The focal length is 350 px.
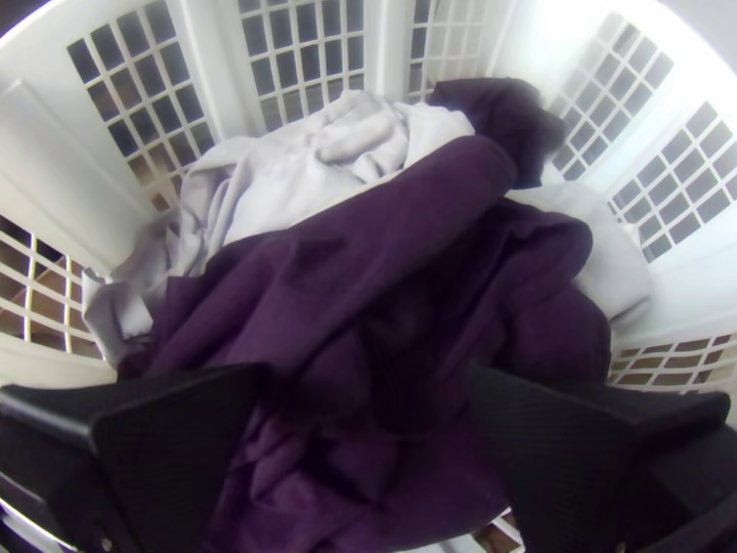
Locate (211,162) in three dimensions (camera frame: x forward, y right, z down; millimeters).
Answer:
(262, -130, -96)

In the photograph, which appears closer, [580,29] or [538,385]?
[538,385]

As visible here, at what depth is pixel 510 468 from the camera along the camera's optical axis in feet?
0.257

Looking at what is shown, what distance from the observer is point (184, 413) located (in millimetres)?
63

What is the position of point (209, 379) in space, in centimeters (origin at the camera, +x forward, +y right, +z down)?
(7.5, -3.7, 2.4)

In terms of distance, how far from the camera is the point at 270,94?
0.264m

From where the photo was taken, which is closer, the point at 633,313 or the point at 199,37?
the point at 199,37

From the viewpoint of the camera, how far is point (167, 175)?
0.270 meters

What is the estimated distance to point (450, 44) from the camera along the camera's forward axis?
0.301 m

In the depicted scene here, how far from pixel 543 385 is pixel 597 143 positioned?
0.351 m

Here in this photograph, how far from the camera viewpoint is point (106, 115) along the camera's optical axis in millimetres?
189

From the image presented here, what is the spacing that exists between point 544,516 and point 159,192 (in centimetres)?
34.4

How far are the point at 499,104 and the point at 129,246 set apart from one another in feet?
1.216

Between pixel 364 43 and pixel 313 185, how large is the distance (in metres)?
0.156

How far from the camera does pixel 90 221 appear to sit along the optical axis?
0.192 m

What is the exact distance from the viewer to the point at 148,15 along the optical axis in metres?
0.154
